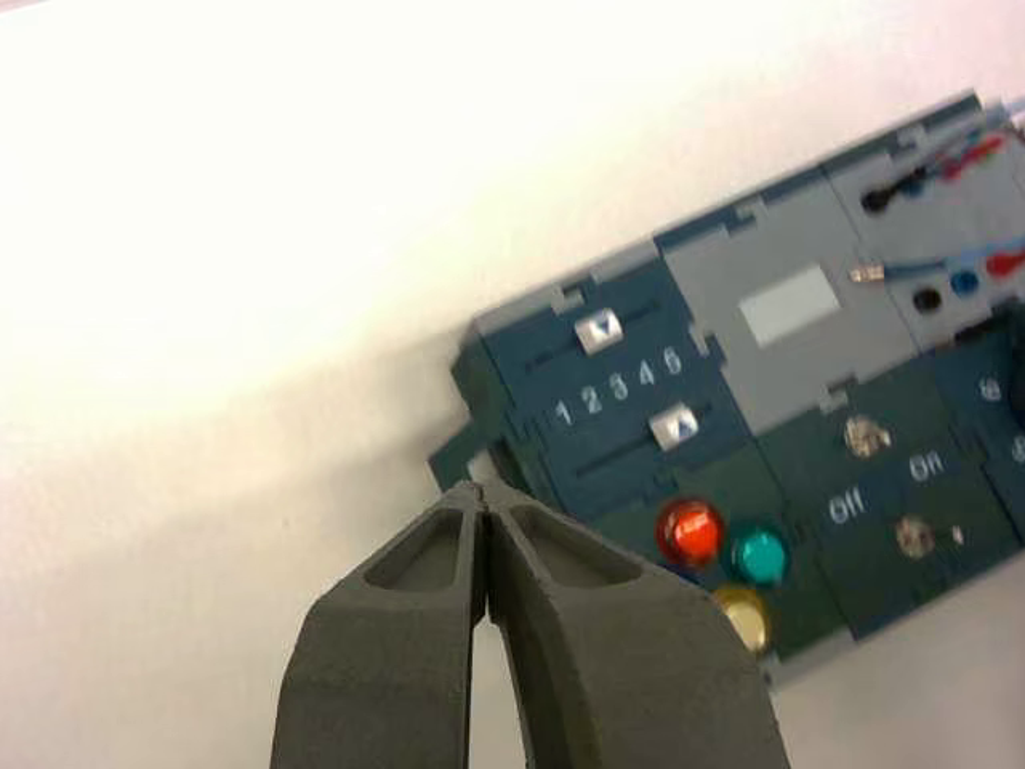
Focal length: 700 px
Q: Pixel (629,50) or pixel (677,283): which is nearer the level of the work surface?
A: It's pixel (629,50).
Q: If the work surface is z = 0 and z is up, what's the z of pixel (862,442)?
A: Its height is 8.6cm.
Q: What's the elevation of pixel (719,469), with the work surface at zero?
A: It's 8.6cm up.
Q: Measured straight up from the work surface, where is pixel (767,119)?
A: It's 0.0cm up.
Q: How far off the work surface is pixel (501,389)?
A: Its height is 8.6cm.
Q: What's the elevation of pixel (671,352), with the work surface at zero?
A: Its height is 8.6cm.
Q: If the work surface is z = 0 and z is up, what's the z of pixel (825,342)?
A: It's 8.5cm up.
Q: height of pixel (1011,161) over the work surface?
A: It's 8.6cm up.
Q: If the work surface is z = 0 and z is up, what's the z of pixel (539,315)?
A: Its height is 8.5cm.
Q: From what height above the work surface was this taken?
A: The camera is at 40.9cm.
